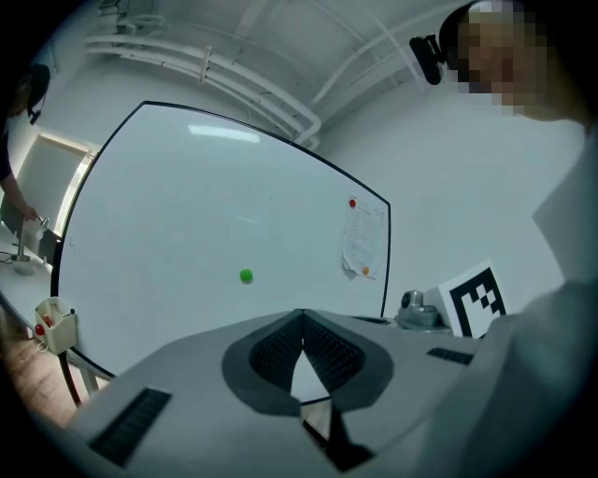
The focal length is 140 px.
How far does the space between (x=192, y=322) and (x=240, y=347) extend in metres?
0.329

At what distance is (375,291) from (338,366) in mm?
553

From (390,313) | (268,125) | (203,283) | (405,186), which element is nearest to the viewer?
(203,283)

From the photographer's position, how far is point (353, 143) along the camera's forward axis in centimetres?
131.6

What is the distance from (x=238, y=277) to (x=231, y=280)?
0.019 metres

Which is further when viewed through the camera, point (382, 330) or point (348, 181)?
point (348, 181)

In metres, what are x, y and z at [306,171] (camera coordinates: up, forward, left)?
(0.235, 0.458, -0.025)

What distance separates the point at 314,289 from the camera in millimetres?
401

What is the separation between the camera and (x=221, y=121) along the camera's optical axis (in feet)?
1.149

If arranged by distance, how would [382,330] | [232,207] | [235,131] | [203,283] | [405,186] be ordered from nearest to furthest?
[382,330] → [203,283] → [232,207] → [235,131] → [405,186]

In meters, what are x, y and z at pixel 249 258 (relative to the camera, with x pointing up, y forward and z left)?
(-0.047, 0.337, 0.126)

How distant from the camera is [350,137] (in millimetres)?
1379

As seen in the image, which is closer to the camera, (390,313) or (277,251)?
(277,251)

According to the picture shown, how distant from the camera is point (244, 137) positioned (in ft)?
1.239

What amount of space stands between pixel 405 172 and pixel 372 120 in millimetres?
924

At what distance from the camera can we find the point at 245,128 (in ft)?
1.259

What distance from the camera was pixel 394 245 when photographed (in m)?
0.734

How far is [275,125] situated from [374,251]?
1734mm

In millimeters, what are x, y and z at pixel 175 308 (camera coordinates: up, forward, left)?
(-160, 241, 285)

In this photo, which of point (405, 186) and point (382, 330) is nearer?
point (382, 330)

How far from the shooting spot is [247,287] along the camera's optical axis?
324mm

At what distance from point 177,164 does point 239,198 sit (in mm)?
204

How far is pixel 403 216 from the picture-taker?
0.742 m
